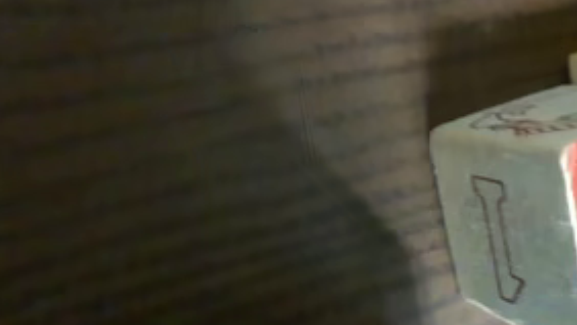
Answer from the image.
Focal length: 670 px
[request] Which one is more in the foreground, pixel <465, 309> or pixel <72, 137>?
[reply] pixel <72, 137>
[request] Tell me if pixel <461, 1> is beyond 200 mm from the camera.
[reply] Nope
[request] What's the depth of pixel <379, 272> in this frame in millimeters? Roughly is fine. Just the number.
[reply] 100
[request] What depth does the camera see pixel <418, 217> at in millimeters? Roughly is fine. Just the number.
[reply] 101
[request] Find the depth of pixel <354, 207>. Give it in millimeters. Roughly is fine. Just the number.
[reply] 98
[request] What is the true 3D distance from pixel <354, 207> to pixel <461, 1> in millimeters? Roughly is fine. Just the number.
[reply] 36
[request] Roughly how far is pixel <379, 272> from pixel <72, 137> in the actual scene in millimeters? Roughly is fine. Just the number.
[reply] 46
